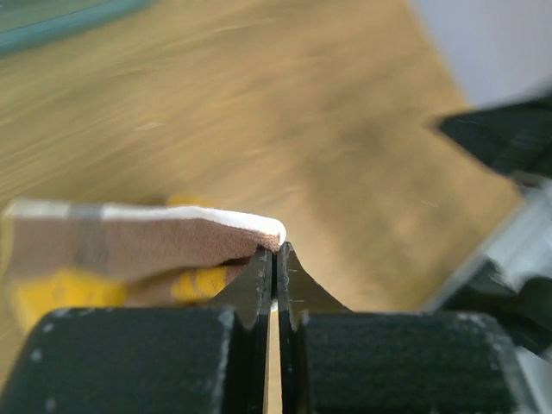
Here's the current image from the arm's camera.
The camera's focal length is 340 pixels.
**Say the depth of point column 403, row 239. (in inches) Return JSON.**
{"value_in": 19.5}

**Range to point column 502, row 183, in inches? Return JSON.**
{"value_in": 23.6}

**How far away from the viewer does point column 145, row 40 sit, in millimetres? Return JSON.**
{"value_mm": 403}

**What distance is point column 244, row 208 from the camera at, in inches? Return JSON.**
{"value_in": 16.2}

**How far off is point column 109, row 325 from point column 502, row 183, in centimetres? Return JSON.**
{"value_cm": 70.8}

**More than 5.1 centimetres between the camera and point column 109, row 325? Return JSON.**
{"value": false}

